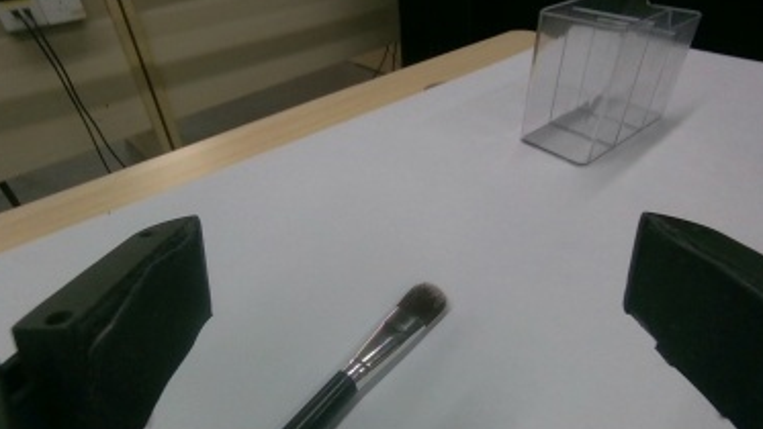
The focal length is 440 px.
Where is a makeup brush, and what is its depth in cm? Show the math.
Position in the image: (373, 360)
Opposite edges: (347, 363), (373, 386)
Size in the image = sqrt((373 - 347)**2 + (386 - 363)**2) = 35 px
True size ~ 1.5 cm
Depth = focal length * true size / size in the image = 440 * 1.5 / 35 = 18.9 cm
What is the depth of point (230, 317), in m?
0.223
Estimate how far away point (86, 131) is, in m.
1.234
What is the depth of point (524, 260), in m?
0.247
